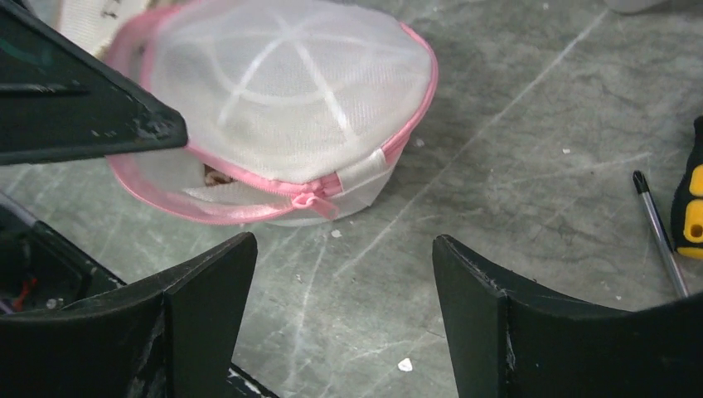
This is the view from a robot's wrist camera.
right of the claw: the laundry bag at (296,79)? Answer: No
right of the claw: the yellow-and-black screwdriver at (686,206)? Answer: Yes
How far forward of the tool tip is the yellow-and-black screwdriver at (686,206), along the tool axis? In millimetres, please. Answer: 41 millimetres or so.
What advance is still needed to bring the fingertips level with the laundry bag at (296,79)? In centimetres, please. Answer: Roughly 8 centimetres ahead of the tips.
